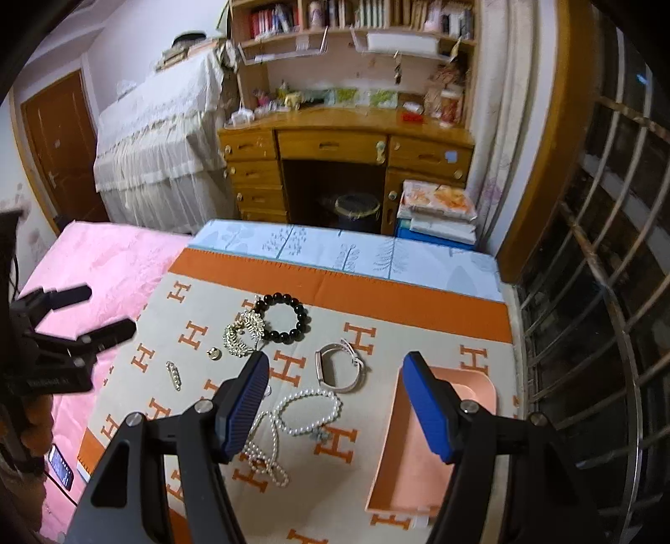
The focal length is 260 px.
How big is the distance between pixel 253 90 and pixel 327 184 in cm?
75.6

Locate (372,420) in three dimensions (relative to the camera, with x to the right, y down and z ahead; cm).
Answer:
(4.5, 16.2, 28.2)

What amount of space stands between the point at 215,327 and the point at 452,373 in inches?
13.89

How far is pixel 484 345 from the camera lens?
334mm

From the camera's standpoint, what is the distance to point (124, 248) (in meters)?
0.75

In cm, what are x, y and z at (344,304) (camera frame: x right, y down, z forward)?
(1.3, 2.6, 39.7)

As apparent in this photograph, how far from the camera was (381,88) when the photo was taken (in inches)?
43.49

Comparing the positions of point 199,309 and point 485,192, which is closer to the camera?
point 199,309

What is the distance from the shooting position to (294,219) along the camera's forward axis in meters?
1.38

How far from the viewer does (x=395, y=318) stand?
0.38 metres

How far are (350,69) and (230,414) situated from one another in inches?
63.63

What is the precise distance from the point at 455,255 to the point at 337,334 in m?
0.28

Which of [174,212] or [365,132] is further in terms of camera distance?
[174,212]

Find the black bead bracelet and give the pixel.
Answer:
(287,317)

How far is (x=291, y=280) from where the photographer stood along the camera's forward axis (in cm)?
43.3

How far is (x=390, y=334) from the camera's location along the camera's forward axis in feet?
1.18

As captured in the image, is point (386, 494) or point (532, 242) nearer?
point (386, 494)

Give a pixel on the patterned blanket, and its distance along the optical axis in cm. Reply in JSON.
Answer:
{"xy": [193, 301], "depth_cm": 41.3}

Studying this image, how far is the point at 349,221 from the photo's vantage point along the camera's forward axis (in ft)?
4.18
